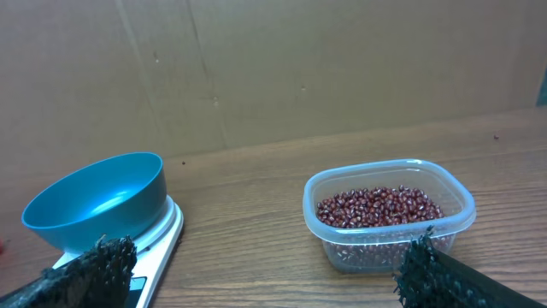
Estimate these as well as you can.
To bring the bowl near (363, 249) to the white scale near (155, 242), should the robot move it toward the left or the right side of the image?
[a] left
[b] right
[a]

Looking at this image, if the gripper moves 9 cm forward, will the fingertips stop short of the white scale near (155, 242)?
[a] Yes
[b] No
[a]

